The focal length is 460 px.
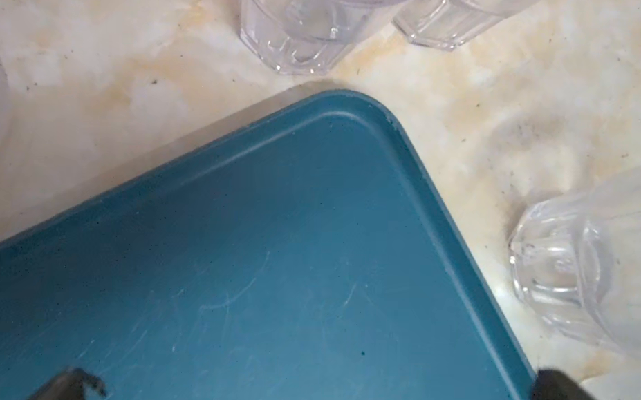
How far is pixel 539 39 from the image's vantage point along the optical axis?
0.289m

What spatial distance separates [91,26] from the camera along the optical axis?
21.4 cm

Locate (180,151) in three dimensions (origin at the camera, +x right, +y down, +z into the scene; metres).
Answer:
(-0.067, -0.023, 0.220)

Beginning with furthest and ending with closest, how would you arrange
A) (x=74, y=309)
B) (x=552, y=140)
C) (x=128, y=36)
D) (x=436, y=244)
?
(x=552, y=140) > (x=436, y=244) > (x=128, y=36) > (x=74, y=309)

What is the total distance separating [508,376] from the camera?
9.84 inches

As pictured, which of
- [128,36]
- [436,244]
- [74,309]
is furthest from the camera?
[436,244]

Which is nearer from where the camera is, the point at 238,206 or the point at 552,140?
the point at 238,206

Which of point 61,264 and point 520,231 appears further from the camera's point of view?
point 520,231

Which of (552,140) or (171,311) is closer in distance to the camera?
(171,311)

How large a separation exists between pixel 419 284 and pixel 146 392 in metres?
0.132

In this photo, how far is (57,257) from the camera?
0.647ft

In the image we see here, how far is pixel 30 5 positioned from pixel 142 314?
0.477ft

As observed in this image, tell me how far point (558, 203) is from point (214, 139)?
0.178 meters

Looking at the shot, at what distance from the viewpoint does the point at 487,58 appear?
27.6cm

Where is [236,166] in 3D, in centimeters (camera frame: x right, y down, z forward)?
(-4.0, -1.6, 22.2)

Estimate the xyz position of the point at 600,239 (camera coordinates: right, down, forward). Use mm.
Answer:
(116, 14, 201)

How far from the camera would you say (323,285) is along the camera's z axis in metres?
0.228

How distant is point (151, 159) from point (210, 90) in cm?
4.3

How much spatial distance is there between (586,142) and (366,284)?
0.546ft

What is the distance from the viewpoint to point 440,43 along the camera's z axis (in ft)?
0.856

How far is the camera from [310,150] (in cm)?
23.3

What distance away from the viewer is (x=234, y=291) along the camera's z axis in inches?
8.52

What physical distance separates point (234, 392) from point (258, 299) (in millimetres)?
37
